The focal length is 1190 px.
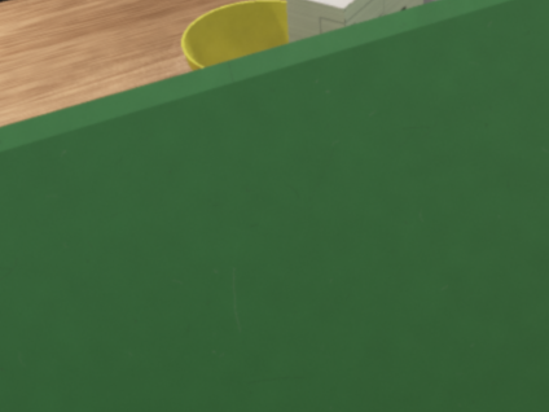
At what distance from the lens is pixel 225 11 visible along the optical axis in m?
1.411

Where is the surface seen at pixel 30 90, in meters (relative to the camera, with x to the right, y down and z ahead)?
(-0.287, -0.137, 1.417)

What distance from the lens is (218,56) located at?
55.46 inches

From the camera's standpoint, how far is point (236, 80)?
568 millimetres

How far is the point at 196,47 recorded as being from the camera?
1.383 m

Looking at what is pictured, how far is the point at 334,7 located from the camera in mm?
1050

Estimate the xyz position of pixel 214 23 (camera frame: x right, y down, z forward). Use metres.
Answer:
(-0.071, -0.214, 1.408)

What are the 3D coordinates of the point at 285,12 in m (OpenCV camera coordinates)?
(0.013, -0.230, 1.417)

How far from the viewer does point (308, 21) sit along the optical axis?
3.527ft

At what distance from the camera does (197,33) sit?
1388 millimetres

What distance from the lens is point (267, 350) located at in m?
0.677

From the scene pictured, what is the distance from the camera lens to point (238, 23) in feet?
4.667
